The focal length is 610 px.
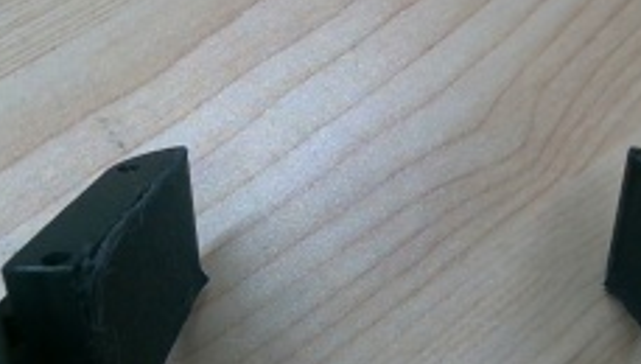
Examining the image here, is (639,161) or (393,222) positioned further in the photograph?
(393,222)

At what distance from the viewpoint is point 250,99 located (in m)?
0.12

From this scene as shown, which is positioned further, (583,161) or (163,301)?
(583,161)

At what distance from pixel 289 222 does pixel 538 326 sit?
0.151ft

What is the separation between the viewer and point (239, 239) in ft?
0.35

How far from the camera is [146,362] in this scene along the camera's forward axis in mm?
80

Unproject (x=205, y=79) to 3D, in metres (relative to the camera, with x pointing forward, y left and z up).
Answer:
(0.123, 0.022, 0.020)

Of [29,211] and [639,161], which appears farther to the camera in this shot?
[29,211]

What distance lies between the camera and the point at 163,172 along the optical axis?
3.42 inches

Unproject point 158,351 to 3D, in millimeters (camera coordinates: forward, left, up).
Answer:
(82, 22, -23)

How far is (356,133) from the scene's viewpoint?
0.12 meters

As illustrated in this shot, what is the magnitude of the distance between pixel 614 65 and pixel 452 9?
35mm

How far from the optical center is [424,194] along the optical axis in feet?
0.36

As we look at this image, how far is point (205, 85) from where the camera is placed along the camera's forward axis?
12.2 cm

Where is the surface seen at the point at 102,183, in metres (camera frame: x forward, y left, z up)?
(0.086, 0.030, 0.000)

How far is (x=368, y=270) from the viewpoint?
0.338 feet

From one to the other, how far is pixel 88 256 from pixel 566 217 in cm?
7.9

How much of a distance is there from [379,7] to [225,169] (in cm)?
4.9

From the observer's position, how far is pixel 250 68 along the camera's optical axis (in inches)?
4.86

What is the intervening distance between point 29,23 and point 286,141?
6.1cm

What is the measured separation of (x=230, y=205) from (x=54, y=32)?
2.19 inches
